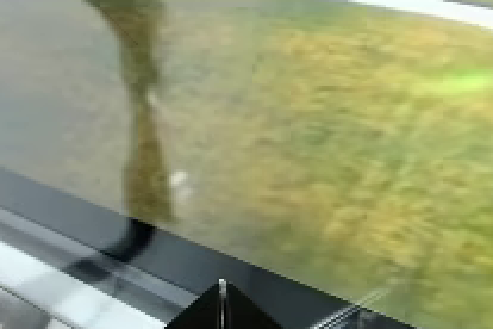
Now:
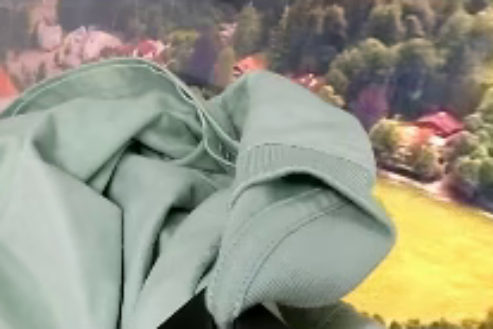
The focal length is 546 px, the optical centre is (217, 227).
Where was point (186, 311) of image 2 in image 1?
on the gripper
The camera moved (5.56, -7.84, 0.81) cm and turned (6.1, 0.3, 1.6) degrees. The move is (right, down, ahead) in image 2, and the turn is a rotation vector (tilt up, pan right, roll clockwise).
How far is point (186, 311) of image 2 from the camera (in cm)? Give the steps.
Match in image 1: it moves with the camera, so can't triangulate
Estimated depth: about 14.0 cm
